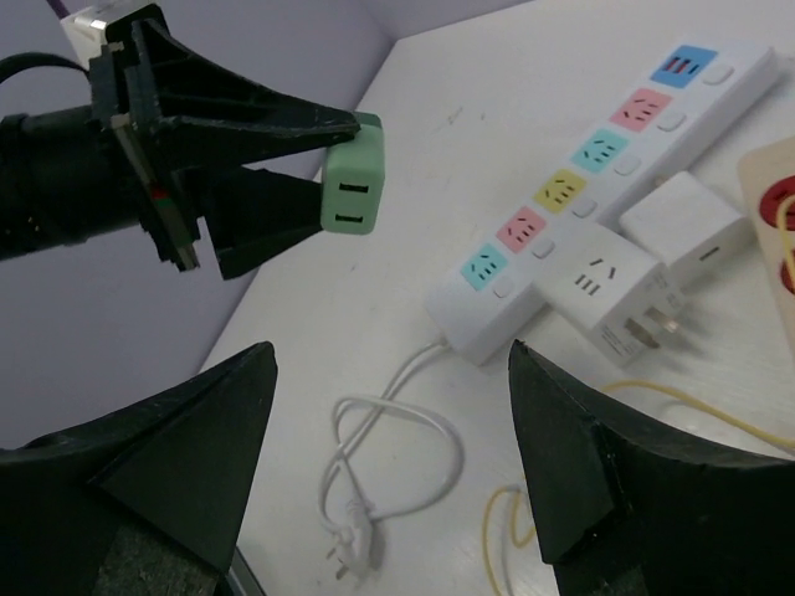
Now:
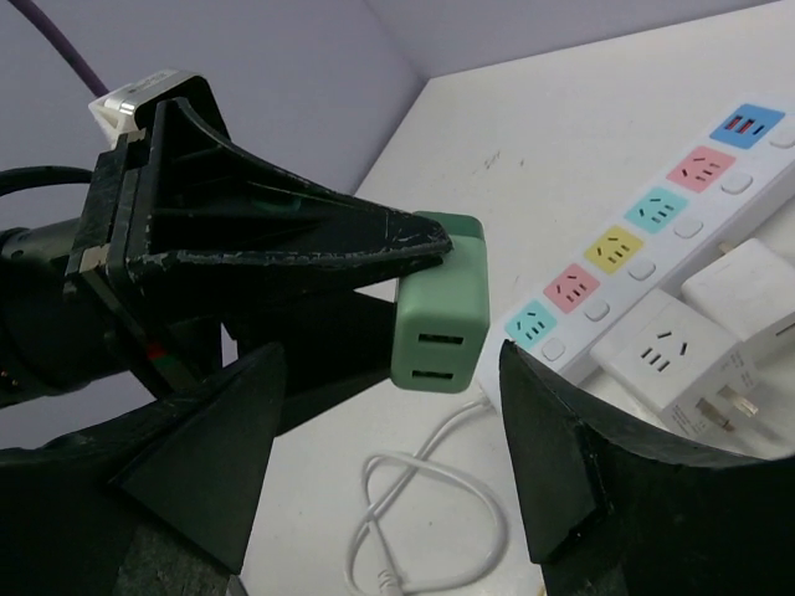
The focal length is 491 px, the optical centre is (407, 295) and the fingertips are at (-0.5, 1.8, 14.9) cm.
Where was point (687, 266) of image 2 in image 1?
[624, 201]
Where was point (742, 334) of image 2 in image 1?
[667, 259]
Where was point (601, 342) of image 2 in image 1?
[544, 276]
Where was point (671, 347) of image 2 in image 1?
[601, 272]
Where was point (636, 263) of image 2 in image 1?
[579, 202]
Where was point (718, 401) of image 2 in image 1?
[646, 322]
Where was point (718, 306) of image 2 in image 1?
[648, 234]
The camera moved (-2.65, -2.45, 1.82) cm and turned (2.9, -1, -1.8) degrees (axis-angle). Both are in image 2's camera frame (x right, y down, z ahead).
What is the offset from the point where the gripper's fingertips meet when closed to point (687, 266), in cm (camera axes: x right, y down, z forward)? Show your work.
In image 1: (624, 201)
Lens distortion: small
With the camera's turn undone = (624, 201) rotated by (-2.9, 1, 1.8) degrees = (635, 233)
Shift in x = 635 − 687 = -52 px
Pixels from centre = 635 − 407 = 228 px
Depth = (focal length × move right − pixels from centre × move ahead) ÷ shift = (491 × (-2.65) − 228 × 1.82) ÷ (-52) = (-1301.15 − 414.96) ÷ (-52) = -1716.11 ÷ (-52) = 33.0 cm
Right of the camera ≈ 19.0 cm
Down from the camera ≈ -2.0 cm
From the fingertips = (right, down, depth) − fingertips = (19.0, -2.0, 33.0) − (-0.5, 1.8, 14.9) = (19.5, -3.8, 18.1) cm
Would closing now pinch that exact spot? no
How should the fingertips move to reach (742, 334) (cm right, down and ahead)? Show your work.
In image 1: (667, 259)
Lens distortion: small
With the camera's turn undone = (667, 259) rotated by (-2.9, 1, 1.8) degrees = (678, 292)
Shift in x = 678 − 742 = -64 px
Pixels from centre = 678 − 407 = 271 px
Depth = (focal length × move right − pixels from centre × move ahead) ÷ shift = (491 × (-2.65) − 271 × 1.82) ÷ (-64) = (-1301.15 − 493.22) ÷ (-64) = -1794.37 ÷ (-64) = 28.0 cm
Right of the camera ≈ 19.3 cm
Down from the camera ≈ 2.2 cm
From the fingertips = (right, down, depth) − fingertips = (19.3, 2.2, 28.0) − (-0.5, 1.8, 14.9) = (19.8, 0.4, 13.1) cm
Would closing now pinch that exact spot? no
